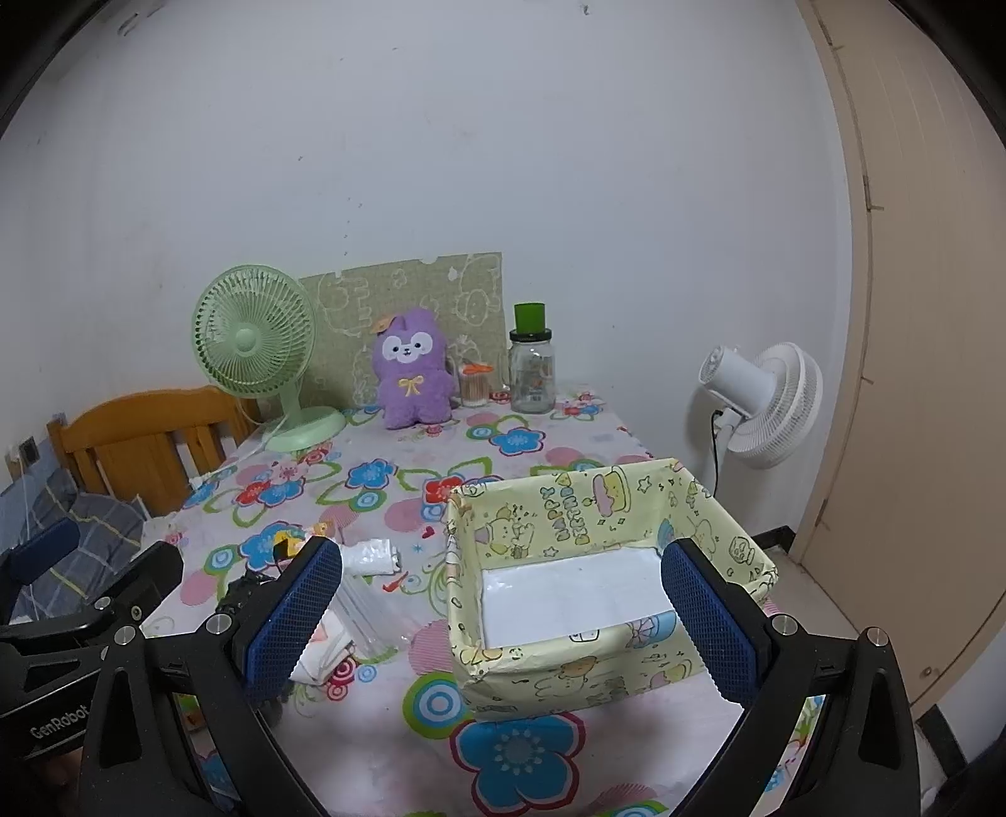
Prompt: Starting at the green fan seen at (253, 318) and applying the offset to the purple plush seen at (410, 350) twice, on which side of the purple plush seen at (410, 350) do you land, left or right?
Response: right

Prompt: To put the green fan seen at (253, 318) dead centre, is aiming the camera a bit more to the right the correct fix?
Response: no

